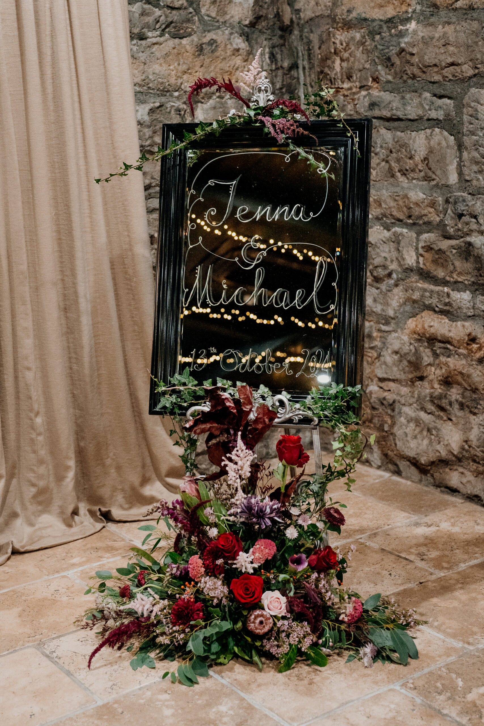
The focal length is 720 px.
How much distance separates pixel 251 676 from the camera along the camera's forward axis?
5.74 feet

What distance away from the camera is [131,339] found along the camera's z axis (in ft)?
8.98

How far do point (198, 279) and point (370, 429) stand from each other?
1384mm

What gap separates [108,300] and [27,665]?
1.31 meters

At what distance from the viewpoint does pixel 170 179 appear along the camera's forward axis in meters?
2.16

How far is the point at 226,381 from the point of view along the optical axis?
205cm

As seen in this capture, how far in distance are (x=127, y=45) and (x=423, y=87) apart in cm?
116

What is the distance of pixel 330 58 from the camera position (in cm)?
314

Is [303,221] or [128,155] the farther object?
[128,155]

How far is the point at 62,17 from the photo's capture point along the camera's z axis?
2.46 metres

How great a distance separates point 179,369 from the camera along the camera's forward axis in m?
2.15

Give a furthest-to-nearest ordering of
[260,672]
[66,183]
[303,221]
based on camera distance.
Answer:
[66,183] → [303,221] → [260,672]

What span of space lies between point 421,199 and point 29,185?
151 cm

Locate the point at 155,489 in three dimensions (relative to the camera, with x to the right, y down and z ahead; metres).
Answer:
(-0.34, 0.50, 2.80)

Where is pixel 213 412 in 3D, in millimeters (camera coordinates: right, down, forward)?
(-76, 131, 1914)

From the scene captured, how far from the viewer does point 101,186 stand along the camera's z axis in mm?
2648

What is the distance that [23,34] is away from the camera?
7.89 feet

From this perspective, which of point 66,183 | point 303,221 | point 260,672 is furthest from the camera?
point 66,183

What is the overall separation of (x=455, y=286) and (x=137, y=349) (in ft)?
4.15

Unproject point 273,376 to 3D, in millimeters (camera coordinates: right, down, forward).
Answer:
(91, 38, 2094)

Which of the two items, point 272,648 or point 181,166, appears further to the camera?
point 181,166

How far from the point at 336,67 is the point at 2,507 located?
2.27m

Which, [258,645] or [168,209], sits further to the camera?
[168,209]
